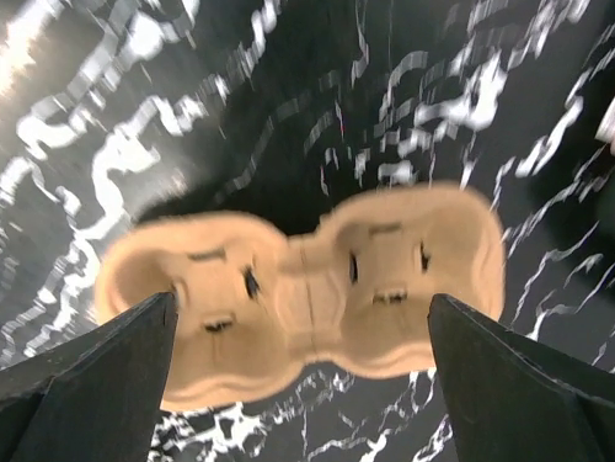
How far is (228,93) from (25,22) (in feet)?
0.346

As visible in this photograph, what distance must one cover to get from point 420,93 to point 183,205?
149 mm

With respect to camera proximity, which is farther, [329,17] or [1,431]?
[329,17]

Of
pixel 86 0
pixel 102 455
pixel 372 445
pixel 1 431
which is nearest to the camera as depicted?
pixel 1 431

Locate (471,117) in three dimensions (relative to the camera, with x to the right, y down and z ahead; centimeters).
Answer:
(9.6, -6.6, 28.3)

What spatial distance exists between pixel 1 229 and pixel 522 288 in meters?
0.317

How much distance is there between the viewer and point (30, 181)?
260 millimetres

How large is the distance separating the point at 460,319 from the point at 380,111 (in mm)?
181

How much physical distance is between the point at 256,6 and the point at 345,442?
0.912 ft

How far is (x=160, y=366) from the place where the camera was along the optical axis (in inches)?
5.18

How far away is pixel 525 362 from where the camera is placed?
0.088m

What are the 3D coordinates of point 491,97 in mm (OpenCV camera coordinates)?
(107, -77, 282)

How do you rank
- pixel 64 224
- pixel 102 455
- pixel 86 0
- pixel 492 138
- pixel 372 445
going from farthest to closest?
1. pixel 372 445
2. pixel 492 138
3. pixel 64 224
4. pixel 86 0
5. pixel 102 455

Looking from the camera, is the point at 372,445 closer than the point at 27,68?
No

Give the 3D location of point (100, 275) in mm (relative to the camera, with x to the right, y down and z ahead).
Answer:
(-102, 22, 236)

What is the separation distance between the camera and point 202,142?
266mm

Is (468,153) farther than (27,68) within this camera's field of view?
Yes

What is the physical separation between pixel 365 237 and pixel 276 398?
12.1cm

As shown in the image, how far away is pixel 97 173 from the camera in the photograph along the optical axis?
10.36 inches

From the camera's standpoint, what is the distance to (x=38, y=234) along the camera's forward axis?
0.876 ft

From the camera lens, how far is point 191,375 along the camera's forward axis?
0.860 feet

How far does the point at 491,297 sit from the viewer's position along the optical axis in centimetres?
26.5

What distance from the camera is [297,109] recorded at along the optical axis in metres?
0.269
